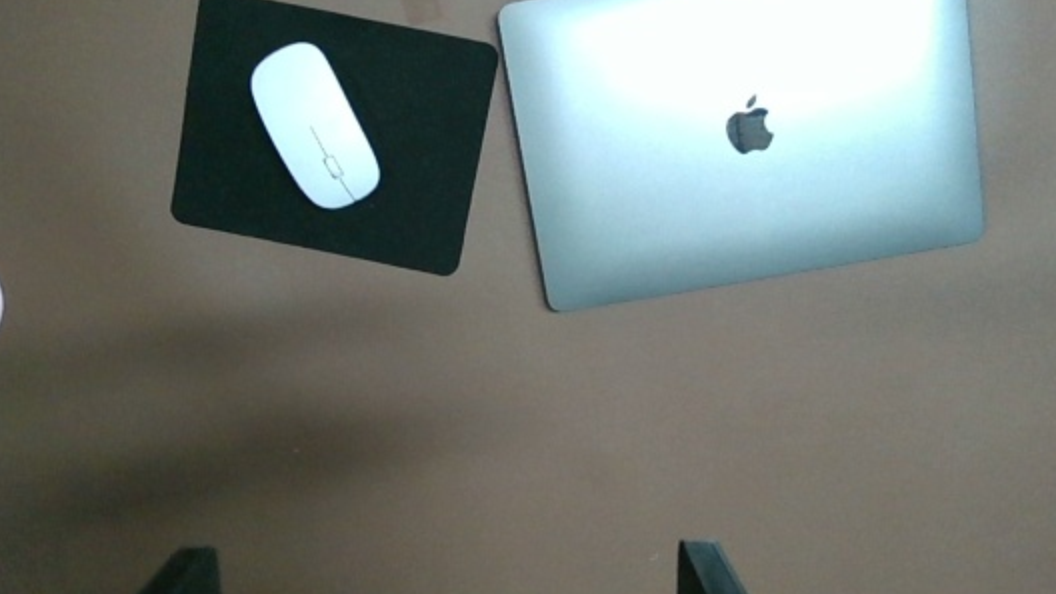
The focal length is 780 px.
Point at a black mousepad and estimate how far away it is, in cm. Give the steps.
Location: (419, 85)
Opposite edges: (187, 104), (476, 161)
Size in pixels = sqrt((476 - 187)^2 + (161 - 104)^2) = 295 px
Physical size ≈ 20.3 cm
Depth = focal length * physical size / size in pixels = 780 * 20.3 / 295 = 53.7 cm
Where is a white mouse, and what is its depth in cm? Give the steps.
Location: (321, 141)
Opposite edges: (276, 53), (351, 203)
Size in pixels = sqrt((351 - 276)^2 + (203 - 53)^2) = 168 px
Physical size ≈ 11.0 cm
Depth = focal length * physical size / size in pixels = 780 * 11.0 / 168 = 51.1 cm
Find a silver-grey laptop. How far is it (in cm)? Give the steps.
Location: (751, 119)
Opposite edges: (522, 158), (971, 80)
Size in pixels = sqrt((971 - 522)^2 + (158 - 80)^2) = 456 px
Physical size ≈ 30.2 cm
Depth = focal length * physical size / size in pixels = 780 * 30.2 / 456 = 51.7 cm
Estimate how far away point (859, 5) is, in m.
0.50
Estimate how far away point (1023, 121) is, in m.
0.52
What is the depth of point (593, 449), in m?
0.57
